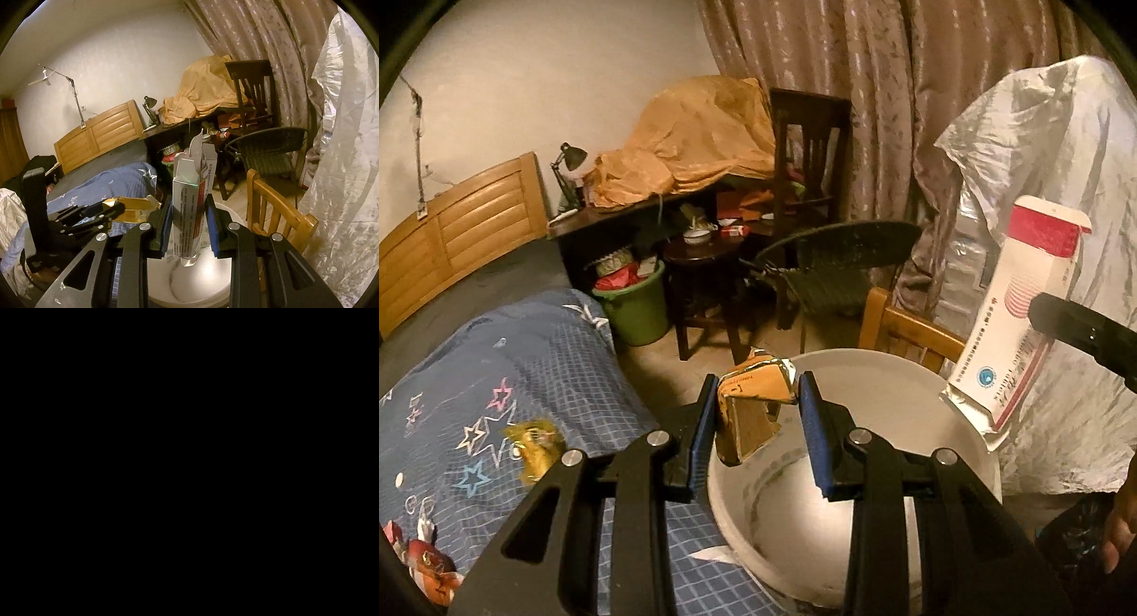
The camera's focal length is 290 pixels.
range offset pixel column 774, row 460 behind the gold wrapper at column 533, row 445 ... 16.4 cm
the cluttered desk at column 605, row 223 observed depth ... 109.7 cm
greater camera distance (the white bucket at column 881, row 378, the crushed gold carton at column 753, row 413) ... the white bucket
depth to the green bin at column 637, row 308 ... 112.8 cm
nearer item, pixel column 766, row 290 vs the dark stool at column 705, row 265 ... the dark stool at column 705, row 265
pixel column 649, row 148 observed depth ... 124.9 cm
which farther the blue star quilt at column 521, row 360 or pixel column 651, row 204 ... pixel column 651, row 204
distance from the cluttered desk at column 605, row 223 to the white bucket at column 881, row 378 ... 122.6 cm
